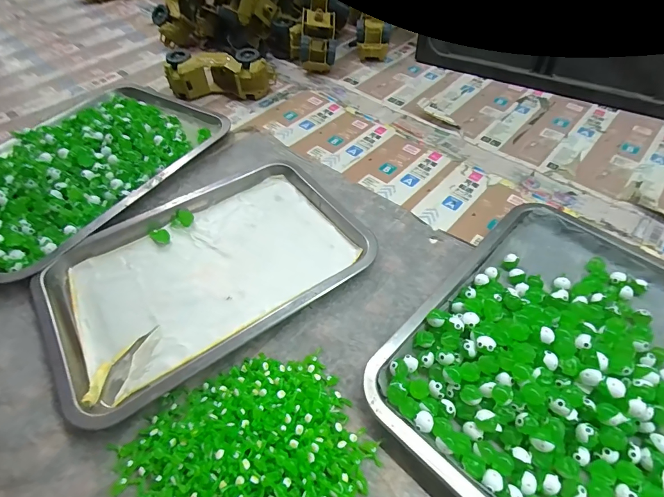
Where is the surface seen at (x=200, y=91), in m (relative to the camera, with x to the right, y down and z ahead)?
(-0.218, -0.262, 0.619)

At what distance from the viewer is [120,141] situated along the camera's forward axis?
0.507 meters

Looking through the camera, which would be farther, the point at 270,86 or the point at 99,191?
the point at 270,86

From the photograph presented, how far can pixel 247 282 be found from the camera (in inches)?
15.36

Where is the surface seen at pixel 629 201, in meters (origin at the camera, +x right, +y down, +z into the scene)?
(0.359, -0.057, 0.449)

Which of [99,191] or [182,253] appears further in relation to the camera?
[99,191]

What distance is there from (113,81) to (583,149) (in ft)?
2.532

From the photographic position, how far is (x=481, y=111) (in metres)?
0.580

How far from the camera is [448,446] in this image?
269 mm

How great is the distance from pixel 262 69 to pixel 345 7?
0.260 metres

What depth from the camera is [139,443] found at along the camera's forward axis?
28.7cm

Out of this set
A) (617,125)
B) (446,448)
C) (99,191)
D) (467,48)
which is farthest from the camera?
(467,48)

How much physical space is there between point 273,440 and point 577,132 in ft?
1.870

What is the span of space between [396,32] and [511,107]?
13.07 inches

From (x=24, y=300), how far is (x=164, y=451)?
0.230 meters

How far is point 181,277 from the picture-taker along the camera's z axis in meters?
0.392

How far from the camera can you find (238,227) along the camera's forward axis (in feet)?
1.430

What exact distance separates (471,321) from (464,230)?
135 mm

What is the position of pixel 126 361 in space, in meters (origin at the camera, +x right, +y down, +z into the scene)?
(-0.184, 0.101, 0.334)

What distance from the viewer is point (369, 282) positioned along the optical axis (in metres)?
0.384

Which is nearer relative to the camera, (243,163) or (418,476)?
(418,476)

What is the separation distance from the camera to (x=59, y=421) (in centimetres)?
30.4

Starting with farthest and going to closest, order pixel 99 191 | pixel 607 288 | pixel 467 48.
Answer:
pixel 467 48
pixel 99 191
pixel 607 288
